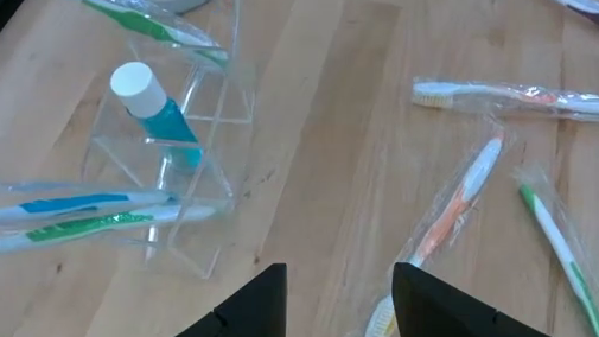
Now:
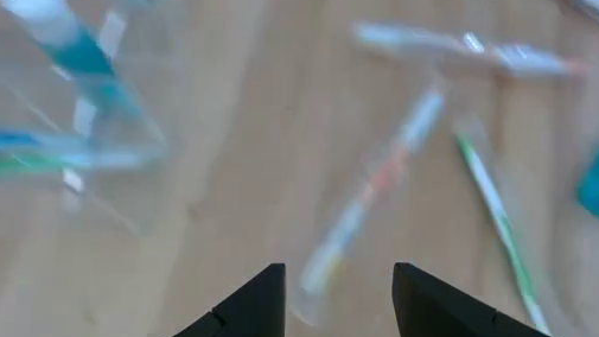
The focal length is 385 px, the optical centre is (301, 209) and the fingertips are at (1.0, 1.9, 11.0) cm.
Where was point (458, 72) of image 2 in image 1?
[518, 120]
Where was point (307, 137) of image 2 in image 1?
[366, 190]
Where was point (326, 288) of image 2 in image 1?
out of view
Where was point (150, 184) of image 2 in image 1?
[219, 236]
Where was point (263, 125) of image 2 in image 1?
[324, 180]
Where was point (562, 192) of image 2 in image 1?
out of view
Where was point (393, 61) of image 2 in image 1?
[449, 112]
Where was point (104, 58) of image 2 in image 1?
[188, 126]
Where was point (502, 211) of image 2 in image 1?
[571, 259]
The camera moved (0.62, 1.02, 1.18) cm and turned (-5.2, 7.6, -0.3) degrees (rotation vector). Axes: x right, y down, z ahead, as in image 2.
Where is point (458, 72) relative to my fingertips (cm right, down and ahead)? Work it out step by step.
Match in image 1: (518, 120)
Lens distortion: small
Corrected for the turn = (518, 120) rotated by (5.2, -7.6, 0.3) degrees = (460, 90)
Disparity in y = 90 - 72 = 18 px
Pixels from centre = 90 - 209 = -119 px
Depth = (focal length · move down - pixels from centre · move ahead) / disparity = (385 · 1.02 - (-119) · 1.18) / 18 = (392.7 - (-140.42)) / 18 = 533.12 / 18 = 29.6 cm
Right of the camera = (x - centre x) · depth / focal length = (458 - 301) · 29.6 / 385 = 12.1 cm
Down from the camera = (y - centre y) · depth / focal length = (72 - 209) · 29.6 / 385 = -10.5 cm
Offset = (right, down, depth) - fingertips = (12.1, -10.5, 29.6) - (1.0, 1.9, 11.0) = (11.1, -12.4, 18.6) cm
Between the fingers? no
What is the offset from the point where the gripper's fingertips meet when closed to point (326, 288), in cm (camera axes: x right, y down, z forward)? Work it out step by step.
Match in image 1: out of view, so can't triangulate
Depth by eye ≈ 23.9 cm
Right of the camera = (x - centre x) · depth / focal length = (326 - 301) · 23.9 / 385 = 1.6 cm
Down from the camera = (y - centre y) · depth / focal length = (288 - 209) · 23.9 / 385 = 4.9 cm
Offset = (right, down, depth) - fingertips = (1.6, 4.9, 23.9) - (1.0, 1.9, 11.0) = (0.6, 3.0, 12.9) cm
Between the fingers? no
